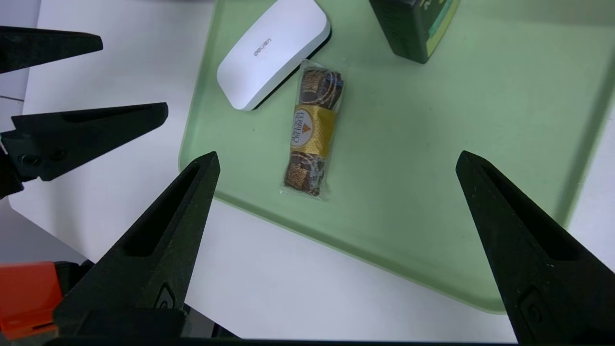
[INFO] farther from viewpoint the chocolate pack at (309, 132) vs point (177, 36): Point (177, 36)
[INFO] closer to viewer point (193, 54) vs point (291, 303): Point (291, 303)
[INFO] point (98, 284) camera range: 6 cm
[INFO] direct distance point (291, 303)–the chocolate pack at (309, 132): 18 cm
